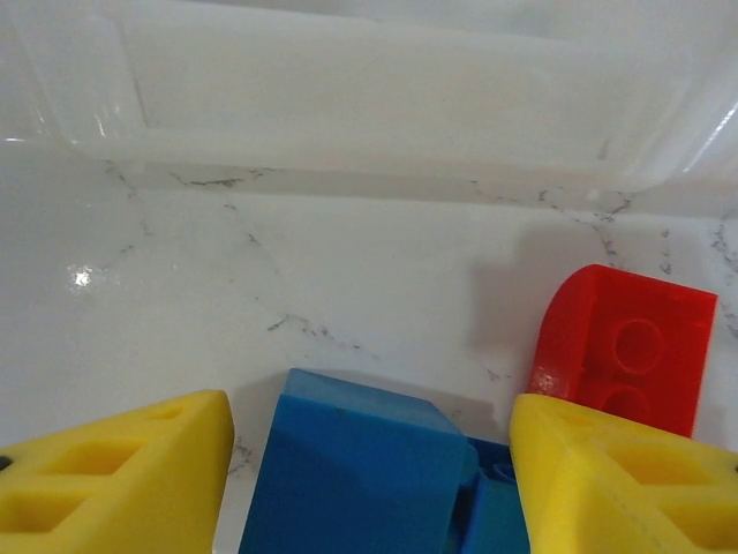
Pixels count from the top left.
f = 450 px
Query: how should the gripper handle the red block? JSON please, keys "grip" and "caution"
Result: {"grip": "pinch across two opposite flat sides", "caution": "avoid closing on the curved edge, it may slip"}
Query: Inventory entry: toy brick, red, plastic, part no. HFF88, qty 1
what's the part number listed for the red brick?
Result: part no. HFF88
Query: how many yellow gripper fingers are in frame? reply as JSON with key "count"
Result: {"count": 2}
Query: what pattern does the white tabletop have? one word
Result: marbled
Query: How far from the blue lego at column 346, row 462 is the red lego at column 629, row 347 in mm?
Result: Roughly 70 millimeters.
